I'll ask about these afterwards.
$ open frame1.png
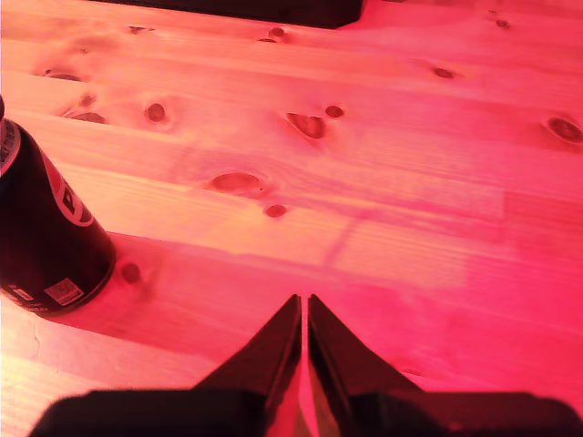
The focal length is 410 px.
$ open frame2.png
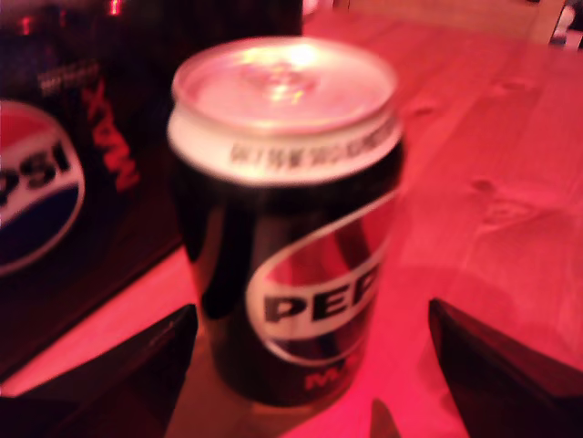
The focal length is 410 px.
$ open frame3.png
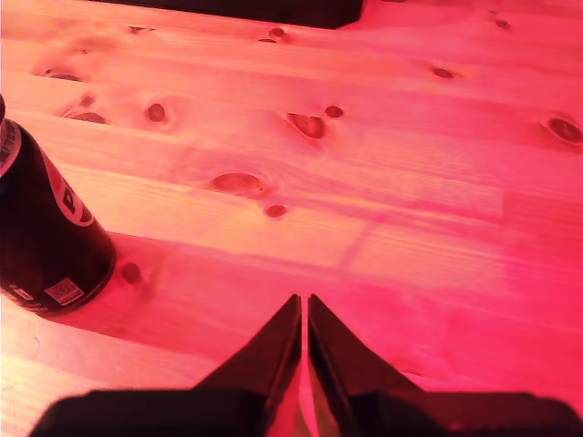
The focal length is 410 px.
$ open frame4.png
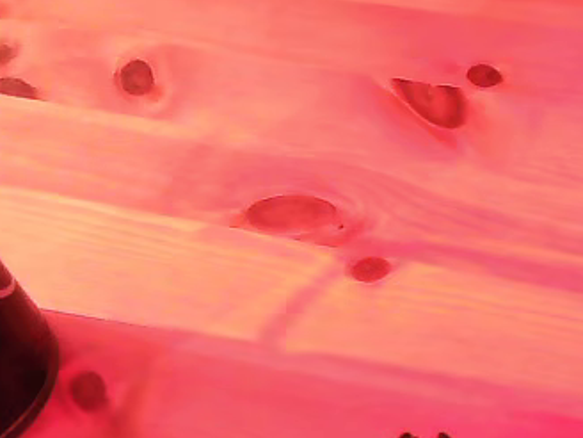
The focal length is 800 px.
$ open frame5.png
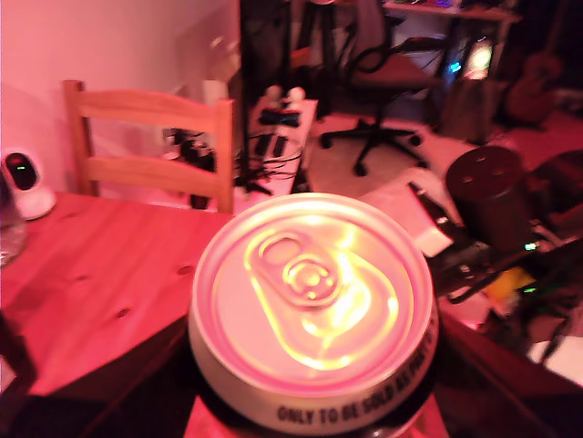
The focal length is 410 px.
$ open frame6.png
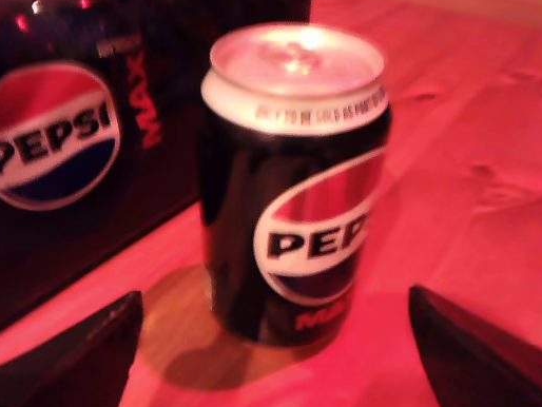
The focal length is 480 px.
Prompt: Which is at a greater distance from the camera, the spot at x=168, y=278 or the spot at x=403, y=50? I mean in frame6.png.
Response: The spot at x=403, y=50 is the farther one.

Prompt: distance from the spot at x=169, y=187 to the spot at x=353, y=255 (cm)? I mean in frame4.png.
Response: The distance is about 8.2 cm.

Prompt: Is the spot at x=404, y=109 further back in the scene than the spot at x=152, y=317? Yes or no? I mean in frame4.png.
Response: yes

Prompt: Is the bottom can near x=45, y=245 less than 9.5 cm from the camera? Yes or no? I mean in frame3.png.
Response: no

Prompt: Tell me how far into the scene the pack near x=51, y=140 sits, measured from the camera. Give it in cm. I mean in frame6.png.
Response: About 18.3 cm from the camera.

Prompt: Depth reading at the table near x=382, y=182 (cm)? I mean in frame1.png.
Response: Around 30.0 cm.

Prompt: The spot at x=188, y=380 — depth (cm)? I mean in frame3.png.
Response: Maybe 22.7 cm.

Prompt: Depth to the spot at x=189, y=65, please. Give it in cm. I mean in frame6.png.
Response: Estimated at 22.9 cm.

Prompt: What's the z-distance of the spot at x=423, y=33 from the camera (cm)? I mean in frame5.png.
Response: I'd say 260.0 cm.

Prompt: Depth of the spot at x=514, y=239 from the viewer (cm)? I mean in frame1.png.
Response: The spot at x=514, y=239 sits about 26.8 cm away.

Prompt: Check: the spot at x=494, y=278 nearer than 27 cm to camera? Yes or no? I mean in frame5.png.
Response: no

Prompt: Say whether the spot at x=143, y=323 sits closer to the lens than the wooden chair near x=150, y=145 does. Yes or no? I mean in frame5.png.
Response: yes

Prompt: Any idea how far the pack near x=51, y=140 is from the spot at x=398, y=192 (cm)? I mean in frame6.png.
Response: 19.5 cm or so.

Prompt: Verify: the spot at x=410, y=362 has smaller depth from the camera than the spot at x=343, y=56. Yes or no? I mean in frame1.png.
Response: yes

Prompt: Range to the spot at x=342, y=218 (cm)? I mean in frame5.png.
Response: I'd estimate 10.6 cm.

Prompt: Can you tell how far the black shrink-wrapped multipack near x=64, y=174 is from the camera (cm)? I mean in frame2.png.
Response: 15.2 cm.

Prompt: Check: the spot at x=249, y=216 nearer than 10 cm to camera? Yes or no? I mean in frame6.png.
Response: no

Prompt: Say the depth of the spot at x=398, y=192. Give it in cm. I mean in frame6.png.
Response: Somewhere near 29.1 cm.

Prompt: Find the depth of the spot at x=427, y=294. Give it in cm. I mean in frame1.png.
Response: The depth is 24.9 cm.

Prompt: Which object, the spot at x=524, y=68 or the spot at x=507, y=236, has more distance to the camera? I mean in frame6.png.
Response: I think the spot at x=524, y=68.

